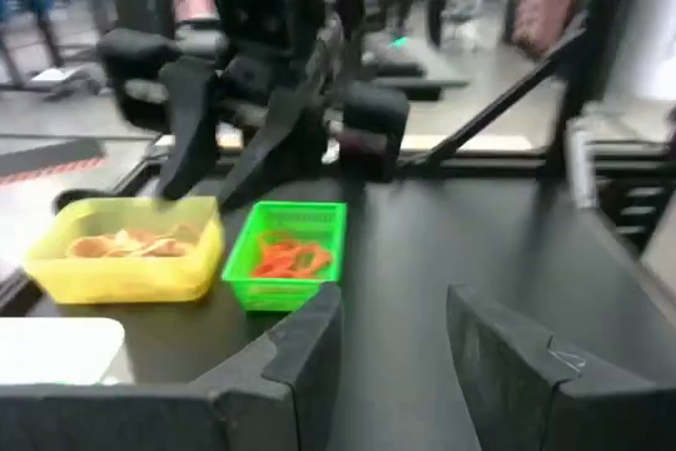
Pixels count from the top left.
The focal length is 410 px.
The yellow basket seen at (125, 279) doesn't move. Which way, right or left, does the green basket seen at (312, 219) need to travel in the image to reach it?
A) right B) left
B) left
Given a 60 mm finger opening, is the green basket seen at (312, 219) too wide?
A) Yes B) No
A) Yes
